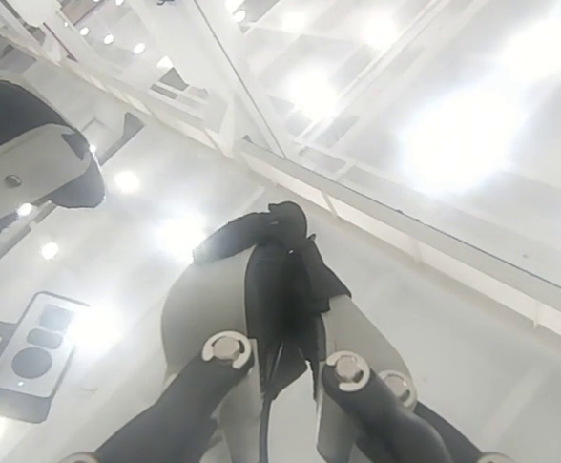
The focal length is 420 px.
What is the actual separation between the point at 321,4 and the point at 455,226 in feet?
12.375

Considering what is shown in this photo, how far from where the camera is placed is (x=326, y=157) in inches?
207.07

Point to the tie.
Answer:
[266, 428]

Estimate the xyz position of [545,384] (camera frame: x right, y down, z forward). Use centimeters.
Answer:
(208.5, 120.6, 317.5)

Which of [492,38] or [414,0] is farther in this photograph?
[414,0]

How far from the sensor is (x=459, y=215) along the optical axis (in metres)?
3.848

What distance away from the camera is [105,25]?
6.600 meters

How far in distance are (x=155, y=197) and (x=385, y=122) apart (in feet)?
10.479

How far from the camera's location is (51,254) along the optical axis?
18.883 ft

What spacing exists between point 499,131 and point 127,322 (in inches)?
177.44

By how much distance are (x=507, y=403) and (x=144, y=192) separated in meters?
4.955

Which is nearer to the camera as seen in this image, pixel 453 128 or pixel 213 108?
pixel 453 128

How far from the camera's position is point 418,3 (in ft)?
16.449

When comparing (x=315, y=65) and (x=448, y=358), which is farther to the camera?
(x=315, y=65)

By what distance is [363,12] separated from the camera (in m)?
5.555

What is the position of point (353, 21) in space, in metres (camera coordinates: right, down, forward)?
(0.952, -2.642, 5.601)

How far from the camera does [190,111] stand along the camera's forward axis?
605.2 cm

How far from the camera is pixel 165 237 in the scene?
18.345ft
